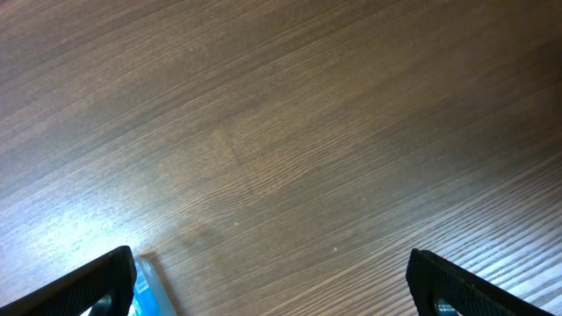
From the viewpoint of this photo, the surface at (466, 254) is 32 centimetres away.
Measured from the camera, the surface at (304, 56) is 35 centimetres away.
In the real scene, the surface at (519, 233) and the surface at (216, 201) are separated by 35 centimetres, point to point.
